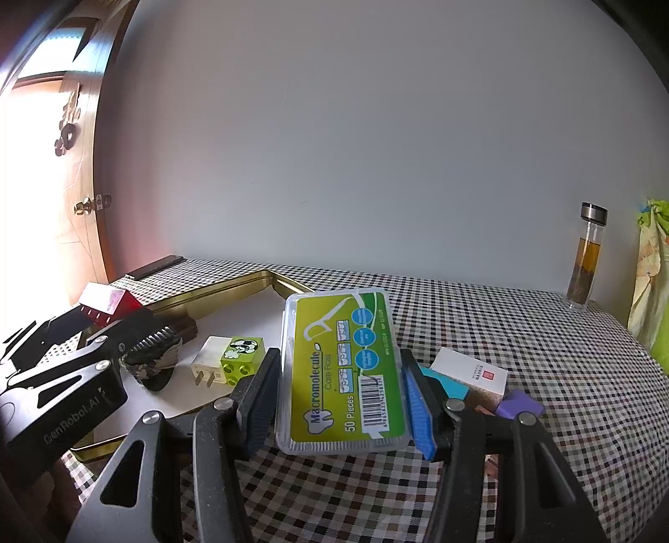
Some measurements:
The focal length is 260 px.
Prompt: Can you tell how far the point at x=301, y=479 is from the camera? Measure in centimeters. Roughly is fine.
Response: 13 centimeters

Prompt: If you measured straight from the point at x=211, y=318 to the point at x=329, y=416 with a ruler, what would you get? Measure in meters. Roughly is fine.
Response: 0.27 meters

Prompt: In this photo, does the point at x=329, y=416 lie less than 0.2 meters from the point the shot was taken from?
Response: yes

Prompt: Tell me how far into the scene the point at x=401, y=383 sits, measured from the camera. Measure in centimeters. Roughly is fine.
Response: 9 centimeters

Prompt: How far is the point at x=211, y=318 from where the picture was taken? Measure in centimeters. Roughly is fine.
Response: 30 centimeters

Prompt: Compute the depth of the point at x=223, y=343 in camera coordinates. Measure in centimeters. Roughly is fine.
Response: 23 centimeters

